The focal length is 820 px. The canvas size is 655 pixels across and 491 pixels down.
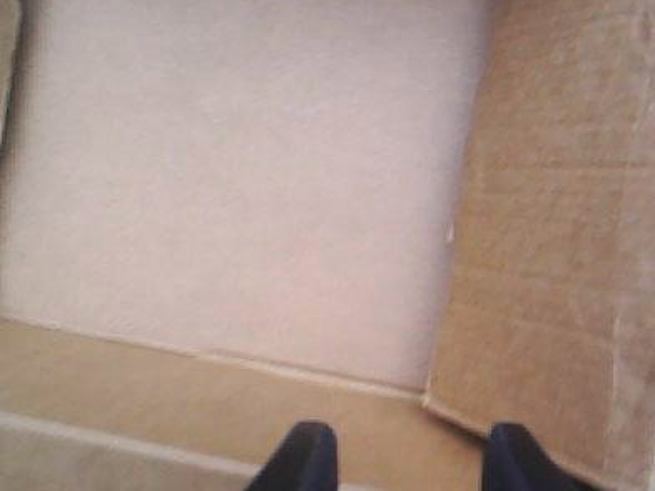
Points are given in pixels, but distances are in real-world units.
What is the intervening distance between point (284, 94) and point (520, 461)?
0.776 ft

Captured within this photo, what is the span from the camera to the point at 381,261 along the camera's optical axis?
1.019 ft

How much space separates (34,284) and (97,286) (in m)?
0.03

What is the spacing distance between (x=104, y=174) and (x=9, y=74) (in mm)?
52

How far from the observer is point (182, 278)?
1.061 ft

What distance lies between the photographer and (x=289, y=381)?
0.985ft

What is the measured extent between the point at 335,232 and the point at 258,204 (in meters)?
0.03

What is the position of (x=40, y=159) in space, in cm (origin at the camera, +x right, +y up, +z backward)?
(-11.0, 3.3, -33.3)

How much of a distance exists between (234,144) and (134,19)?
62mm

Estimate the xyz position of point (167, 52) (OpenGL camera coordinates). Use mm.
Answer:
(-61, 74, -327)

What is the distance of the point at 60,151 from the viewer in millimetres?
332

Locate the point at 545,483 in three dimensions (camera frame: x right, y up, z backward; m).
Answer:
(0.026, -0.028, -0.096)

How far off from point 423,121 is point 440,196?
1.15 inches

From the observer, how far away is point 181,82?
1.068 feet

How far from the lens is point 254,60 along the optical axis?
1.053ft

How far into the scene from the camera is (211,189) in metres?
0.32

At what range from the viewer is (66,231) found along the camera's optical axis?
33.1 cm

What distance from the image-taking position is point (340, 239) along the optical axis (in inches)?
12.34
